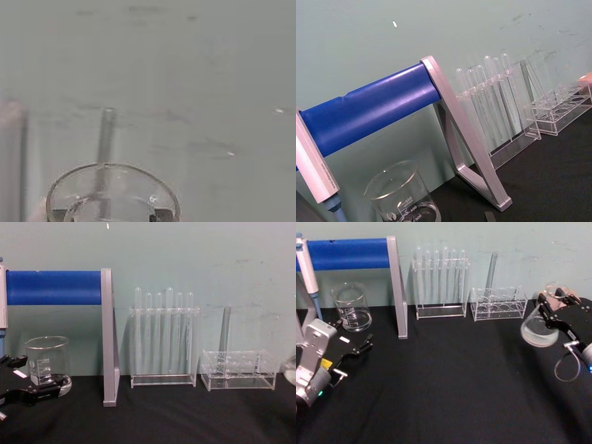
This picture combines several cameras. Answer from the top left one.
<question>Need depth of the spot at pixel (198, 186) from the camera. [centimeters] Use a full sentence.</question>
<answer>In this image, the depth of the spot at pixel (198, 186) is roughly 47.6 centimeters.</answer>
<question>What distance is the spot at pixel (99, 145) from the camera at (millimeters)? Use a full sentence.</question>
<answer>The z-distance from the camera to the spot at pixel (99, 145) is 474 millimeters.</answer>
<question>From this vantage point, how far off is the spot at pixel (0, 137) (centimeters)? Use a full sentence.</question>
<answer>From the lens, the spot at pixel (0, 137) is about 42.6 centimeters away.</answer>
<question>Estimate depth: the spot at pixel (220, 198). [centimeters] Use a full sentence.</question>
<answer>From where the picture was taken, the spot at pixel (220, 198) is about 47.7 centimeters away.</answer>
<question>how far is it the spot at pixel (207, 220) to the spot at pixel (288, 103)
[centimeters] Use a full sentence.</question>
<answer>As the crow flies, the spot at pixel (207, 220) to the spot at pixel (288, 103) is 15.1 centimeters.</answer>
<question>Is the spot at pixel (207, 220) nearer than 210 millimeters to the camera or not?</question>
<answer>no</answer>
